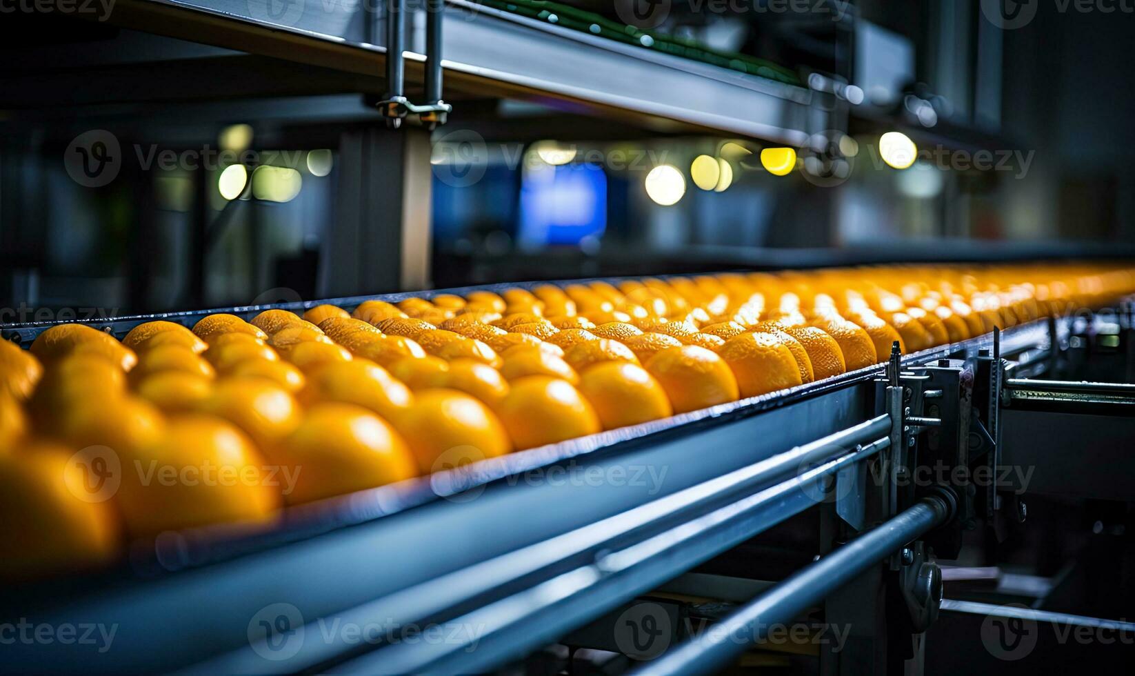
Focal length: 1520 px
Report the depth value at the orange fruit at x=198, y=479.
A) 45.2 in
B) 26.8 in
B)

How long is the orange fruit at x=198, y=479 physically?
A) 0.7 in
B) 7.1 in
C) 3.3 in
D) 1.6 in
C)

